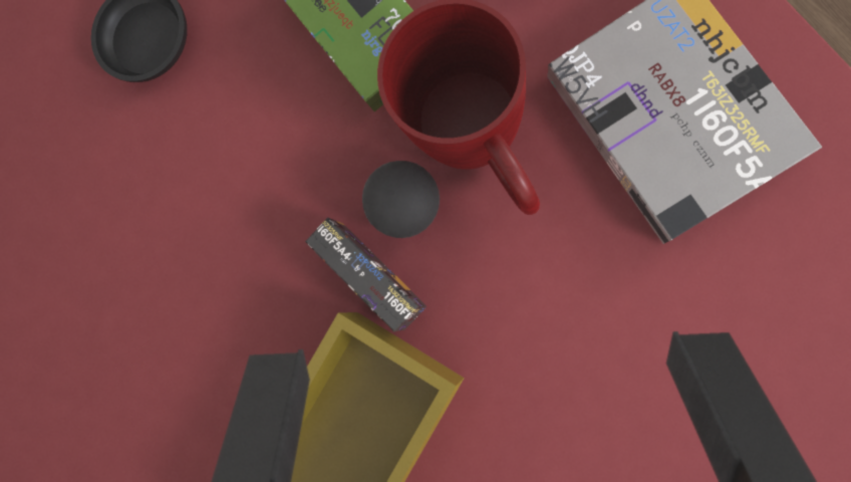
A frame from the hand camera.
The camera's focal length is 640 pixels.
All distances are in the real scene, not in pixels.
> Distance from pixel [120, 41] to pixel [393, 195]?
About 23.0 centimeters.
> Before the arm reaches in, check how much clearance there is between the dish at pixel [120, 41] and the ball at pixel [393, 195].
About 15.6 centimeters.
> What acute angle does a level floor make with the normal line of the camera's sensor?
About 79 deg.
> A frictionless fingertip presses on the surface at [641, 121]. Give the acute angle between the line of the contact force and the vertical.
About 0 deg.
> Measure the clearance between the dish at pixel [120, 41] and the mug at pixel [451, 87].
About 15.5 centimeters.
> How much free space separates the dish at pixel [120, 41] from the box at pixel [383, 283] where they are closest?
About 15.2 centimeters.
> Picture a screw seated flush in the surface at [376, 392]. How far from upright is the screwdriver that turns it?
About 0 deg.
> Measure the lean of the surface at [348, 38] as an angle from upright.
About 90 deg.
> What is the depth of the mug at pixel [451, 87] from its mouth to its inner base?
About 7.9 centimeters.
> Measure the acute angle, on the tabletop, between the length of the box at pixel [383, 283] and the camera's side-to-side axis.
About 44 deg.
